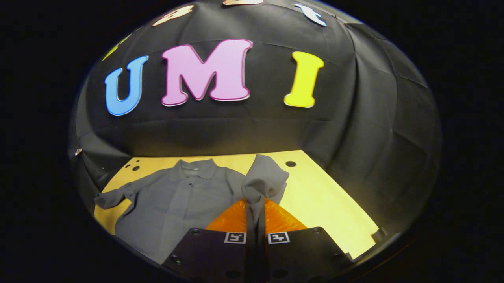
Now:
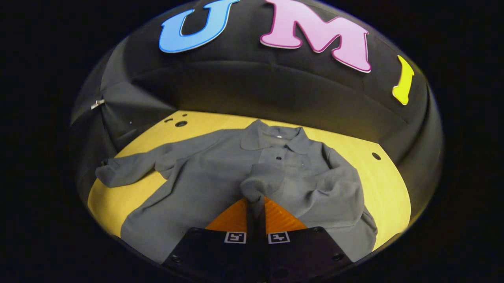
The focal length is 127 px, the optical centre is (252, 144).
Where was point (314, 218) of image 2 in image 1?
[202, 220]
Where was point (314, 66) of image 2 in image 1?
[202, 111]
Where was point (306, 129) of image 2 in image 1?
[221, 157]
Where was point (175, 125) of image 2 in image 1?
[132, 169]
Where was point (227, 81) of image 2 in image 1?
[154, 134]
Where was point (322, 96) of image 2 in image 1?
[218, 131]
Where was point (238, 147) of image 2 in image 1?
[166, 181]
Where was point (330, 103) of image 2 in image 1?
[228, 134]
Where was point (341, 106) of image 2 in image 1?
[238, 133]
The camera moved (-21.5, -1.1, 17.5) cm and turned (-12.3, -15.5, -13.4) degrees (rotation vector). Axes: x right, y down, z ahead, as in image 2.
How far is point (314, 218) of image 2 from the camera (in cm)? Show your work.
Match in image 1: (202, 220)
Lens distortion: too large to triangulate
Depth by eye: about 17.6 cm
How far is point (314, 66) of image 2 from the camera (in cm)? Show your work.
Match in image 1: (202, 111)
Lens distortion: too large to triangulate
Depth by eye: about 28.0 cm
